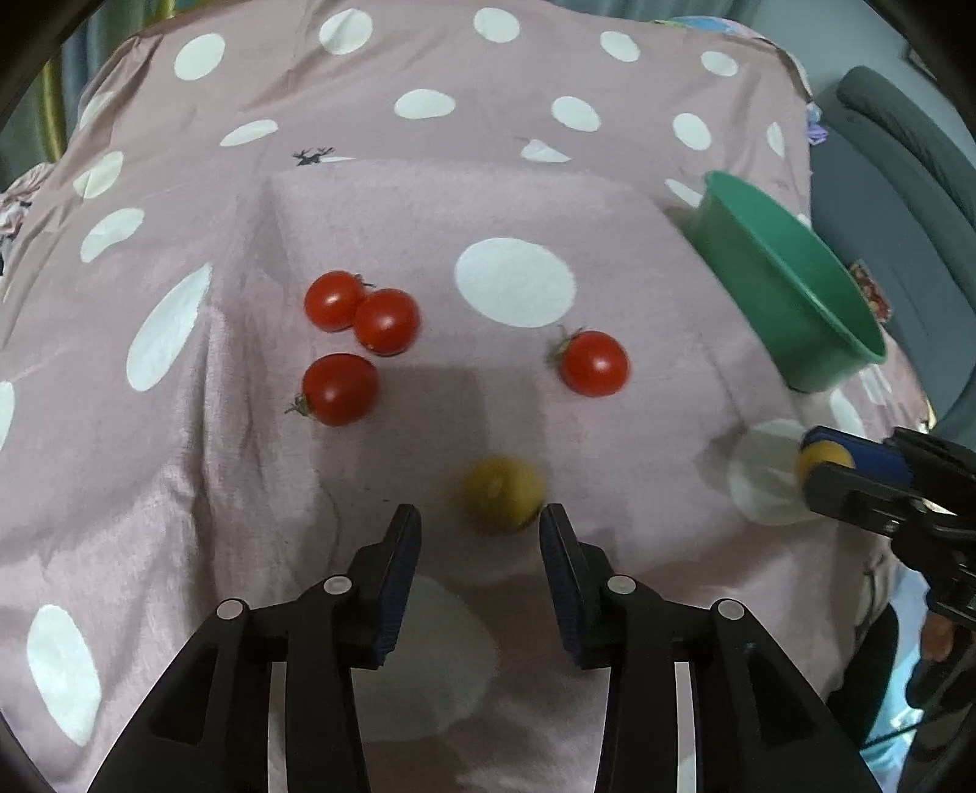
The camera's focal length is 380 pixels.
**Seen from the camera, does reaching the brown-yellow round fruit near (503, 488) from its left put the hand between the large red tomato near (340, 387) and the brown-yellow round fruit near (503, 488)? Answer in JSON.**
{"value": "yes"}

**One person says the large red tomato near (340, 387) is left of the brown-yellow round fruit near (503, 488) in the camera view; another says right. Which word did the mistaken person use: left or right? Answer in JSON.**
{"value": "right"}

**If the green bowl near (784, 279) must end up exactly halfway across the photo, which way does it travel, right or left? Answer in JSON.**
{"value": "left"}

